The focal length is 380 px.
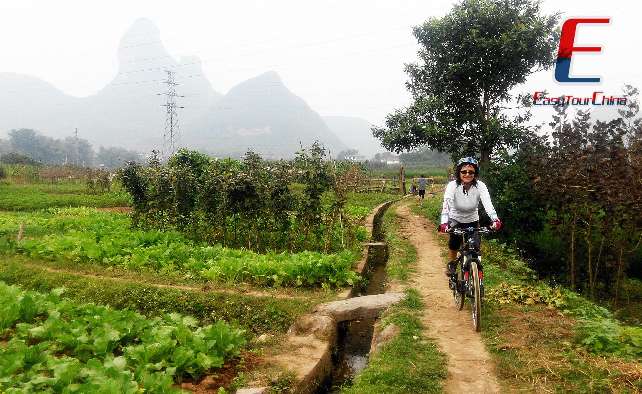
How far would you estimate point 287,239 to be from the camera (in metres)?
7.98

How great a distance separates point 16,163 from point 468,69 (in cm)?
5268

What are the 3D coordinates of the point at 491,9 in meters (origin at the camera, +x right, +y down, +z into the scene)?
(4.30, -4.73, 9.57)

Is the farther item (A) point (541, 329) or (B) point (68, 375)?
(A) point (541, 329)

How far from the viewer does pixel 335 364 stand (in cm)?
438

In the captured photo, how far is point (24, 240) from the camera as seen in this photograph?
8117mm

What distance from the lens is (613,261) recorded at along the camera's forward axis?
6.39m

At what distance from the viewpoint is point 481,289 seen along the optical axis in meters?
4.16

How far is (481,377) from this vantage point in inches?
128

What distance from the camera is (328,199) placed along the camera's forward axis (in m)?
9.49

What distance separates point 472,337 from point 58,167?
1598 inches

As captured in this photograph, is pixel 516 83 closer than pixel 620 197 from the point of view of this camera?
No

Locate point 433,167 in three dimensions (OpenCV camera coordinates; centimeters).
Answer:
(2014, -523, 6825)

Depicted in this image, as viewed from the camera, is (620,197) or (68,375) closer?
(68,375)

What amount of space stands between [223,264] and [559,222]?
613 cm

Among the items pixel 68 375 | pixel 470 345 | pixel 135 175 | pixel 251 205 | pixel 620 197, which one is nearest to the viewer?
pixel 68 375

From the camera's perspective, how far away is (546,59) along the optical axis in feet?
31.9

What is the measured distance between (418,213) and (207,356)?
45.6ft

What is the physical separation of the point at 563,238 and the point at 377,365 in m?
5.59

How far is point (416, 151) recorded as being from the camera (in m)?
74.4

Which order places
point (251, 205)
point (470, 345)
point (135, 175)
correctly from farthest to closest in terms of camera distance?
point (135, 175) > point (251, 205) > point (470, 345)

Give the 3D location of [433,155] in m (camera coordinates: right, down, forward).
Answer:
(22.20, -8.11, 74.75)

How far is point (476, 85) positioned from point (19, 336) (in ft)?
36.3
